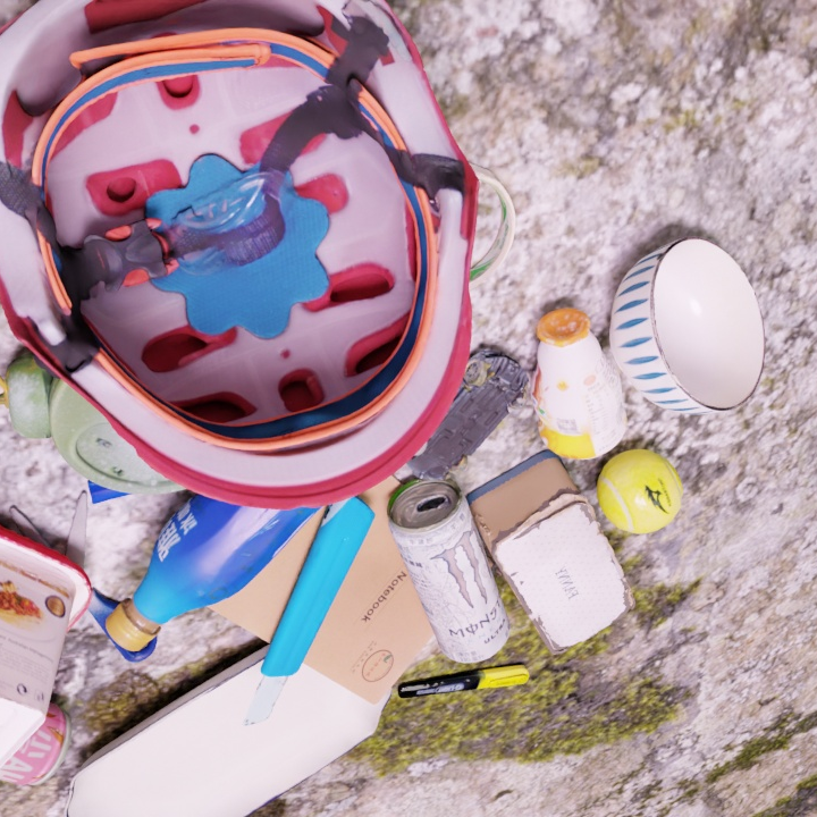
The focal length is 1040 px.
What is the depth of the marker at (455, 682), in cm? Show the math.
Opposite edges: (397, 692), (528, 672)
Physical span across the view ≈ 11.7 cm
Span in pixels = √((528 − 397)² + (692 − 672)²) = 133 px
Depth = focal length × physical span ÷ span in pixels = 1040 × 11.7 ÷ 133 = 91.5 cm
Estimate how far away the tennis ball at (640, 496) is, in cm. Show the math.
Opposite edges: (596, 489), (683, 489)
Physical span across the view ≈ 6.7 cm
Span in pixels = 683 − 596 = 87 px
Depth = focal length × physical span ÷ span in pixels = 1040 × 6.7 ÷ 87 = 80.1 cm
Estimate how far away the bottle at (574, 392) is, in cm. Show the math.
Opposite edges: (562, 308), (590, 459)
Physical span across the view ≈ 10.5 cm
Span in pixels = √((590 − 562)² + (459 − 308)²) = 154 px
Depth = focal length × physical span ÷ span in pixels = 1040 × 10.5 ÷ 154 = 70.9 cm
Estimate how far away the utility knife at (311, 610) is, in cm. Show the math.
Opposite edges: (359, 497), (253, 724)
Physical span across the view ≈ 17.5 cm
Span in pixels = √((359 − 253)² + (724 − 497)²) = 251 px
Depth = focal length × physical span ÷ span in pixels = 1040 × 17.5 ÷ 251 = 72.5 cm
